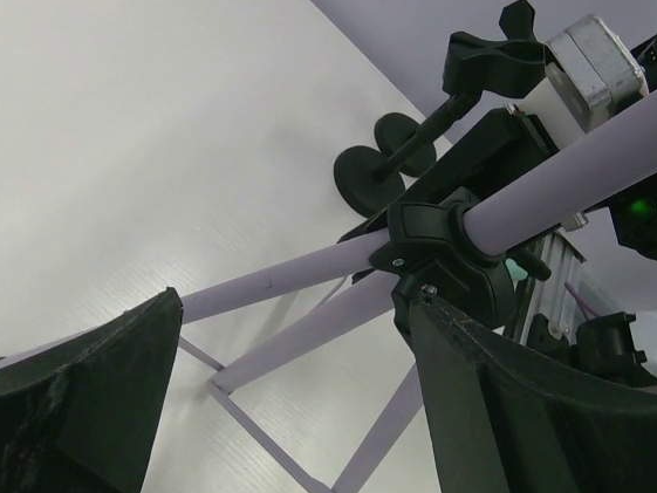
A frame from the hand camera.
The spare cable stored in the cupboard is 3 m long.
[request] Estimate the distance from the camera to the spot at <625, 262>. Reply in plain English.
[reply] Approximately 0.809 m.
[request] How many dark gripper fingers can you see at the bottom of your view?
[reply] Two
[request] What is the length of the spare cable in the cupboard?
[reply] 3 m
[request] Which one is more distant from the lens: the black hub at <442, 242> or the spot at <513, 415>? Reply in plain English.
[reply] The black hub at <442, 242>, by depth.
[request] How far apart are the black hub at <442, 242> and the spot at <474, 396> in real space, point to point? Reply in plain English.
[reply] About 0.083 m.
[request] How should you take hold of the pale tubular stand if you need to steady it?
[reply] Grip one of its tubes firmly but gently, keeping clear of the knobs and joints.
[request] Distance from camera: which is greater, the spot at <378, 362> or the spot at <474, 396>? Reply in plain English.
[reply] My answer is the spot at <378, 362>.
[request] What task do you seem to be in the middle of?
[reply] It's not clear, but the open gripper is close to a tripod-like stand, perhaps to grasp or adjust it.
